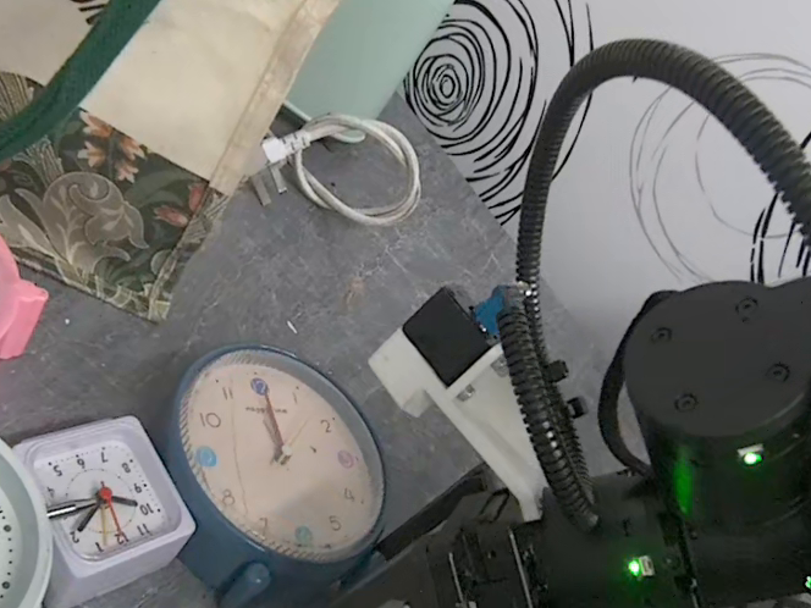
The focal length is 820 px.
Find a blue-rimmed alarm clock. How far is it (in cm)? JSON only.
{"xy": [269, 442], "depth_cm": 41.0}
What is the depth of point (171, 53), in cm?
35.9
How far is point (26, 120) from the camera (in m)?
0.299
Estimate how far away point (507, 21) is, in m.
0.810
